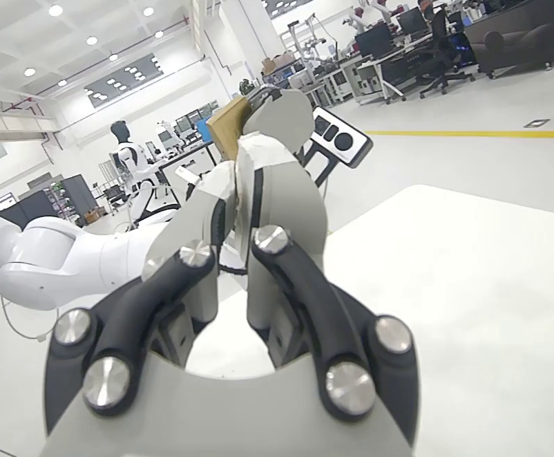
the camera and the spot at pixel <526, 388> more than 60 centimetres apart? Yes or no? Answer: No.
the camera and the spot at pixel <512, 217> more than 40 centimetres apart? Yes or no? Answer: Yes.
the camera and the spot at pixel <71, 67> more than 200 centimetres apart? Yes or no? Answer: Yes.
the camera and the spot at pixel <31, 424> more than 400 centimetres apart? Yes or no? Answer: No.
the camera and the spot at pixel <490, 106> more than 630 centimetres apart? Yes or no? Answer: No.
